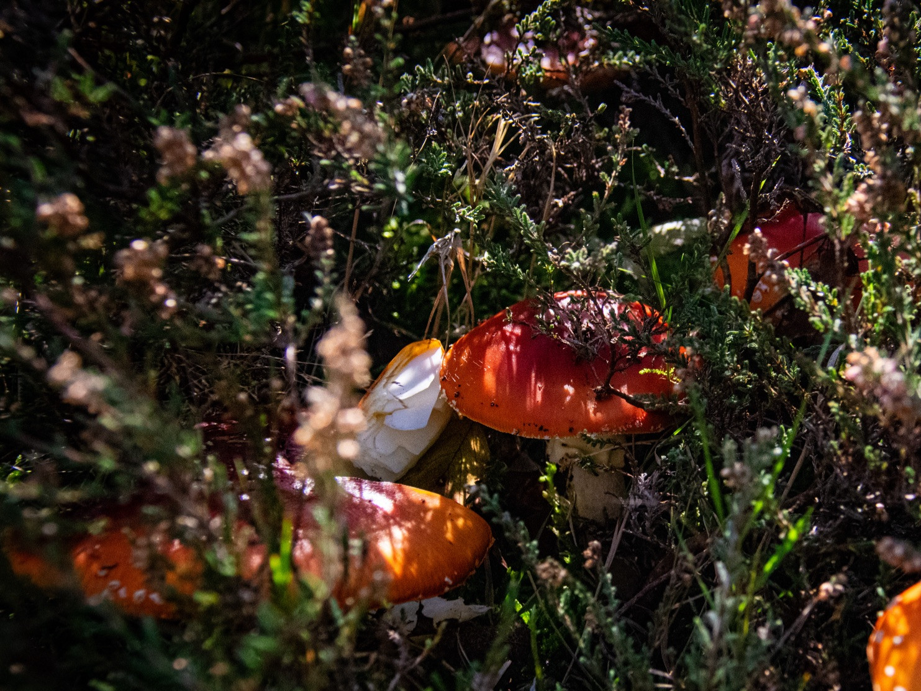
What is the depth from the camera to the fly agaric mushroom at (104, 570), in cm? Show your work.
Edges: (14, 546), (188, 596)
Actual span across the view ≈ 6.9 cm
Apparent span = √((188 - 14)² + (596 - 546)²) = 181 px
Focal length ≈ 1710 px
Depth = focal length × actual span / apparent span = 1710 × 6.9 / 181 = 65.2 cm
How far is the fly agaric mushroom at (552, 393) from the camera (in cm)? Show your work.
Edges: (442, 363), (619, 513)
Actual span across the view ≈ 10.0 cm
Apparent span = √((619 - 442)² + (513 - 363)²) = 232 px
Depth = focal length × actual span / apparent span = 1710 × 10.0 / 232 = 73.7 cm
